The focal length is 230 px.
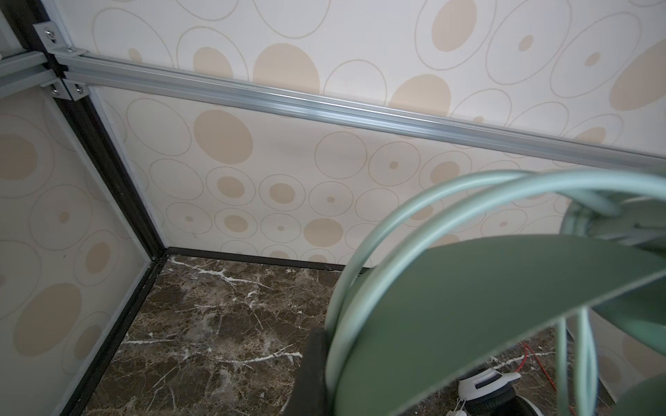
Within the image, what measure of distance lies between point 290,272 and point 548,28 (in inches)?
25.30

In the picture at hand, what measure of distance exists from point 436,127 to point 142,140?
0.528 meters

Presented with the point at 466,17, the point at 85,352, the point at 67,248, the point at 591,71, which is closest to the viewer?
the point at 466,17

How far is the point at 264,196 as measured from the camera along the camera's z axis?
528mm

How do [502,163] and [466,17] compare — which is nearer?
[466,17]

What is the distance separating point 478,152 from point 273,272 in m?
0.537

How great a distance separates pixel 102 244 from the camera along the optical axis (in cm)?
47.3

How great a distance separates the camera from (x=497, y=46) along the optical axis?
0.335 meters

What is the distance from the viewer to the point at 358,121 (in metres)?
0.375

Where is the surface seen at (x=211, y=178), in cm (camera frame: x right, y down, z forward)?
(-25.2, -5.8, 49.5)

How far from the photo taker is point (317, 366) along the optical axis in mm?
68

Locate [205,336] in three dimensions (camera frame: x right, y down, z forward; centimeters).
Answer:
(-26.4, 25.5, 49.4)

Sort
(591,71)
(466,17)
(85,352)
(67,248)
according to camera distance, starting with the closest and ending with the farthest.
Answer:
(466,17) < (591,71) < (67,248) < (85,352)

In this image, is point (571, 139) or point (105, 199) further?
point (105, 199)

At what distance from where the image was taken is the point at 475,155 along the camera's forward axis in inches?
17.99

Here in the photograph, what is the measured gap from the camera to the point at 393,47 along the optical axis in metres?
0.336

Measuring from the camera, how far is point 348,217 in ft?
1.888

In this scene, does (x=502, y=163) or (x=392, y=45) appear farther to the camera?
(x=502, y=163)

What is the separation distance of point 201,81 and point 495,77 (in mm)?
446

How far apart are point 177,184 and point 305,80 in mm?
351

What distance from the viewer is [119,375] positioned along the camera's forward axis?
429 millimetres

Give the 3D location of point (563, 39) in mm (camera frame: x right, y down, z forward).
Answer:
(330, -222, 328)

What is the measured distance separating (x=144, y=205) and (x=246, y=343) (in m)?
0.376
